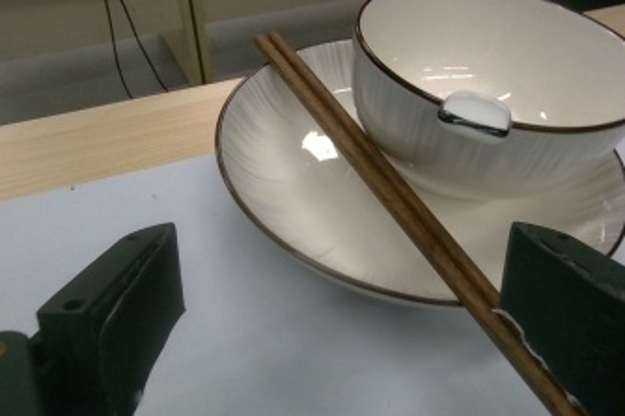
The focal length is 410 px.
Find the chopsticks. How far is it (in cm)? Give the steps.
Position in the image: (392, 194)
Opposite edges: (420, 250), (445, 230)
Span in the image = sqrt((445 - 420)^2 + (250 - 230)^2) = 32 px
Actual span ≈ 1.2 cm
Distance = focal length * actual span / span in the image = 410 * 1.2 / 32 = 15.4 cm
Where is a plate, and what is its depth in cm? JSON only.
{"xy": [299, 209], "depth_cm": 18.4}
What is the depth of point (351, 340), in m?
0.152
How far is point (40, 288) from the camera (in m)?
0.159
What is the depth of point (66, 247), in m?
0.172
